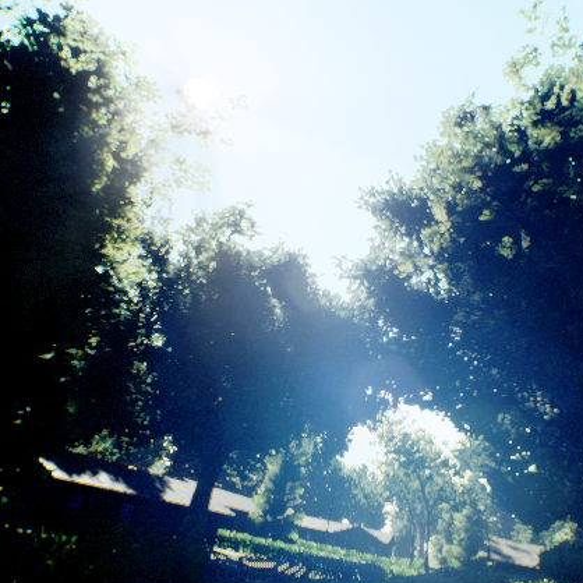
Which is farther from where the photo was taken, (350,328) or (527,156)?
(350,328)

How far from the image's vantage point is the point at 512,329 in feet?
73.3

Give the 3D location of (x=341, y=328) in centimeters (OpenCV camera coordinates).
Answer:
(420, 318, 3631)

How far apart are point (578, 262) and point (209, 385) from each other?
27874 millimetres

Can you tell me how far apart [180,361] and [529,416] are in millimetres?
28665

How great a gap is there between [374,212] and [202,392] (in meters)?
20.1

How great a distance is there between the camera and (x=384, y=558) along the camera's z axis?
64549mm

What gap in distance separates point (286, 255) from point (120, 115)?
16.5m

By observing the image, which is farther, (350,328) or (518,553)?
(518,553)

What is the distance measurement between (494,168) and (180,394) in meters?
28.0

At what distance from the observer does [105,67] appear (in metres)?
24.5

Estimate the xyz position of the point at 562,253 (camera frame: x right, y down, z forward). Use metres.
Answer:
(15.27, -2.11, 23.66)

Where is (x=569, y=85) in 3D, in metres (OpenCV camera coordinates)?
(11.29, -8.25, 17.58)

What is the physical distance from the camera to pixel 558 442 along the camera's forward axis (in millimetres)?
34455

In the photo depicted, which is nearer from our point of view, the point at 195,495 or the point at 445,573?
the point at 445,573

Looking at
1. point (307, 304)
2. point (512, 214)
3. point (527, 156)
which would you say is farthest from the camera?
point (307, 304)

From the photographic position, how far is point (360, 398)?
112 ft

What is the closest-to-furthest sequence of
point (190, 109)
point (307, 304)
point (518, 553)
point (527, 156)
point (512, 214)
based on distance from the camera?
point (190, 109), point (512, 214), point (527, 156), point (307, 304), point (518, 553)

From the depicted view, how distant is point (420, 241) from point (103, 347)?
2017cm

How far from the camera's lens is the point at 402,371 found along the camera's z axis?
27599mm

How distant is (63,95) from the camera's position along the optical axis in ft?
72.3

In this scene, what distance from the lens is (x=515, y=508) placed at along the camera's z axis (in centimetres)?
3260

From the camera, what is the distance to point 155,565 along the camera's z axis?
19.4 metres
